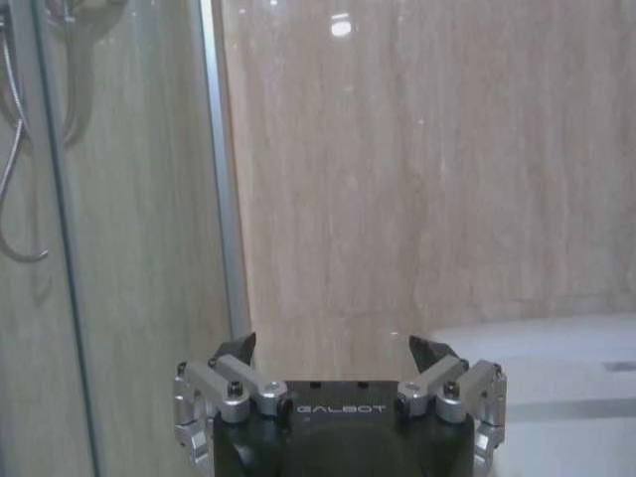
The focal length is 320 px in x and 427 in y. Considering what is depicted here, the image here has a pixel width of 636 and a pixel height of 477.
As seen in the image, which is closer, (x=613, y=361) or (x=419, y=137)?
(x=613, y=361)

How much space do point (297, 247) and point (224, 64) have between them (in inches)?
13.38

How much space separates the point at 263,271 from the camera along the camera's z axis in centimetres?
74.7

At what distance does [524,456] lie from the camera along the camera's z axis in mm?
354

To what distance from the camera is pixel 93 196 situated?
73.9 centimetres

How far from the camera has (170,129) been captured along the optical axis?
0.69 m

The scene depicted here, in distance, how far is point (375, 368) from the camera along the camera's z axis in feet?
2.32

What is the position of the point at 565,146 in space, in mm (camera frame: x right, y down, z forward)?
(475, -142, 622)

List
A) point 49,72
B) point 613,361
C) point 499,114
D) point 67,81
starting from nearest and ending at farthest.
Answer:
point 49,72
point 613,361
point 499,114
point 67,81

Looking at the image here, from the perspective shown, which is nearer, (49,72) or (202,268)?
(49,72)

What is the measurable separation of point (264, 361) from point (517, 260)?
0.56m

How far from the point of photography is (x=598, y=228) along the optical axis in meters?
0.63

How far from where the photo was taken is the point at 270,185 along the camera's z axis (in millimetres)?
732

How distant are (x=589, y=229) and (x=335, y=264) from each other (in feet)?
1.65

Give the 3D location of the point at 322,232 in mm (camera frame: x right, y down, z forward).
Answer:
(4, -20, 709)

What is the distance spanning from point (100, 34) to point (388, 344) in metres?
0.80

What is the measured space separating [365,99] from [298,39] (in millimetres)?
181

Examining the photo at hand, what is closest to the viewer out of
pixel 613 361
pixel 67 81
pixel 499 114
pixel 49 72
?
pixel 49 72

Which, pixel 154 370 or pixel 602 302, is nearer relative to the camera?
pixel 602 302

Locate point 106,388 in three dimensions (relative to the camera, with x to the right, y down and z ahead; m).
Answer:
(-0.515, 0.260, 0.779)

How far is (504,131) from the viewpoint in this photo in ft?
2.08

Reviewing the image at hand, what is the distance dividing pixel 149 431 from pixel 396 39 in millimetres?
844

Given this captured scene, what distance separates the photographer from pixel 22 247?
790mm
